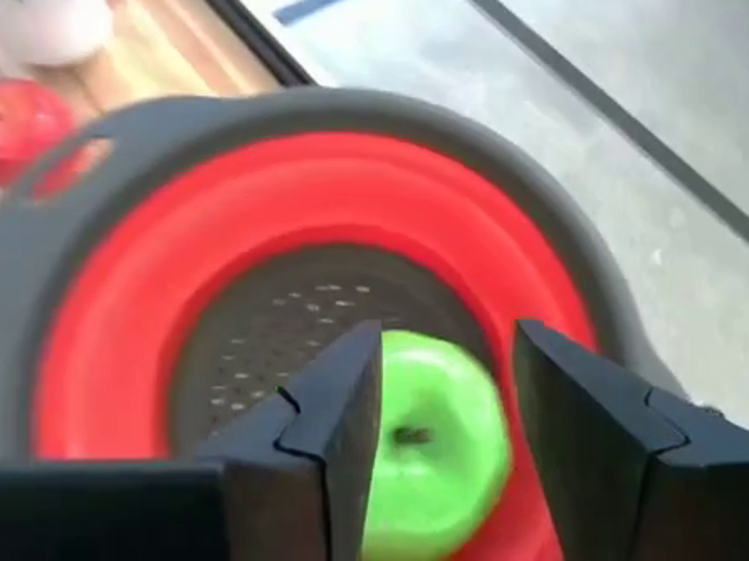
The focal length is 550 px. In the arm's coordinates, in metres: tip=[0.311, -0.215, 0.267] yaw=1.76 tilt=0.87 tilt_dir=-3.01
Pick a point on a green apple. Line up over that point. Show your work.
Green apple: at (413, 445)
Spot straight below the gripper: (427, 421)
Offset right in the image ≈ -0.004 m
Offset up in the image ≈ -0.006 m
Image right, in the arm's axes = (cos(yaw), sin(yaw)) = (cos(1.76), sin(1.76)) = (-0.188, 0.982)
Image up, in the arm's axes = (-sin(yaw), cos(yaw)) = (-0.982, -0.188)
Move = offset right × image right + offset up × image up = -0.004 × (-0.188, 0.982) + (-0.006) × (-0.982, -0.188) = (0.007, -0.003) m
Target = tip + move = (0.311, -0.215) + (0.007, -0.003) = (0.318, -0.218) m
Distance to move = √(0.007² + (-0.003)²) = 0.008 m
Lined up before the move (within 0.02 m)? 0.008 < 0.02, so yes
